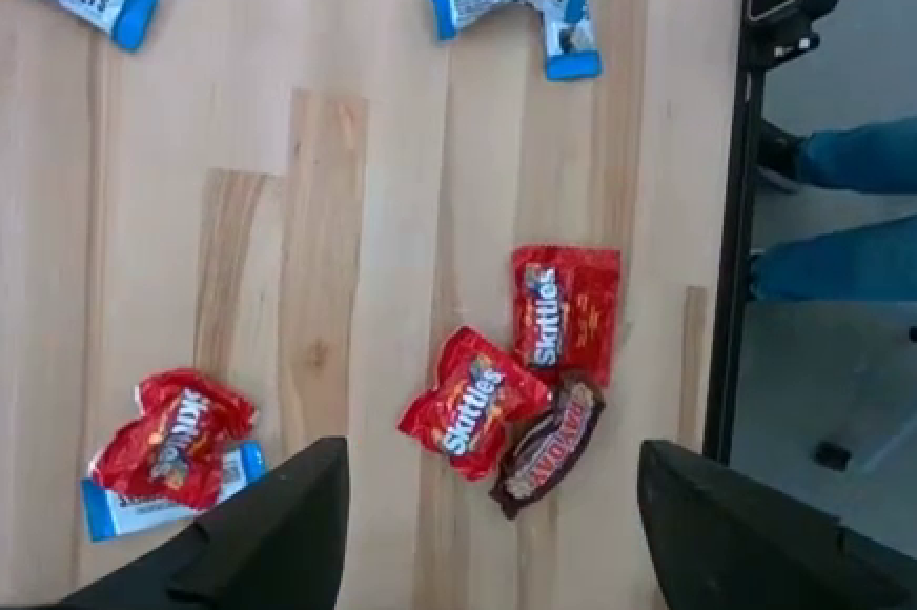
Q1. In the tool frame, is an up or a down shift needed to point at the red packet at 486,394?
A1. down

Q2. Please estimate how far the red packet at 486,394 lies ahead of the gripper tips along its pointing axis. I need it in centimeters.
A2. 25.4 cm

